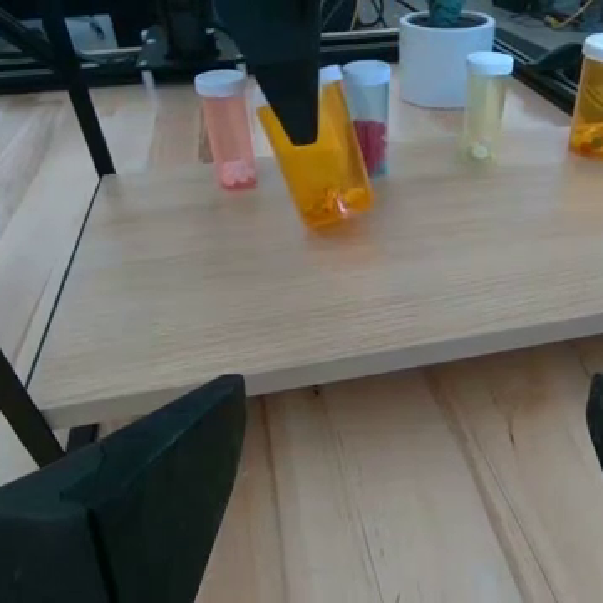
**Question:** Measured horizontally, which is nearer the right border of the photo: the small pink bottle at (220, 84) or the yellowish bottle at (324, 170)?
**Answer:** The yellowish bottle

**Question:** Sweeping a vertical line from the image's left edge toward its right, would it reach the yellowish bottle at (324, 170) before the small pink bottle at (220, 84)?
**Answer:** No

